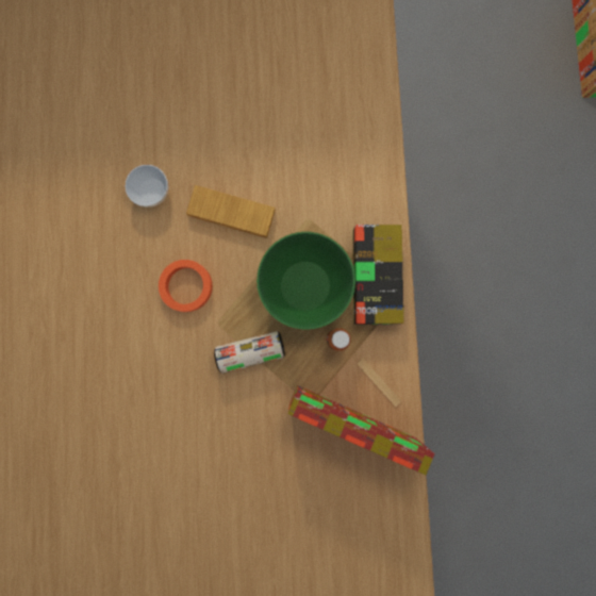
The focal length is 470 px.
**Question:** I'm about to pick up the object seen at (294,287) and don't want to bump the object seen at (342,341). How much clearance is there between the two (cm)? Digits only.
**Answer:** 1.6

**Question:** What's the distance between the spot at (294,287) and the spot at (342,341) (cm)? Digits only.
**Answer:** 16.9

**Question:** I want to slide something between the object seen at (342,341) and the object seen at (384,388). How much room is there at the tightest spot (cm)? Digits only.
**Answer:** 4.1

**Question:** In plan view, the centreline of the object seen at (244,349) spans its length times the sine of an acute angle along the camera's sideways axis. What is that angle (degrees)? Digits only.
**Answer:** 78

